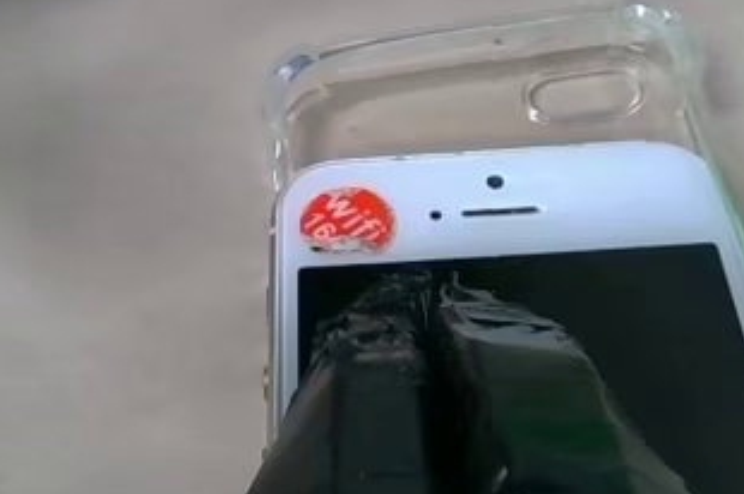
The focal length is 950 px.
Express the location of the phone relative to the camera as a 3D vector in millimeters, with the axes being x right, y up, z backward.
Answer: (33, 2, -111)
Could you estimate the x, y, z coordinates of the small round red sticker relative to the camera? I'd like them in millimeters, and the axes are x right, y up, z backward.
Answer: (2, 4, -119)
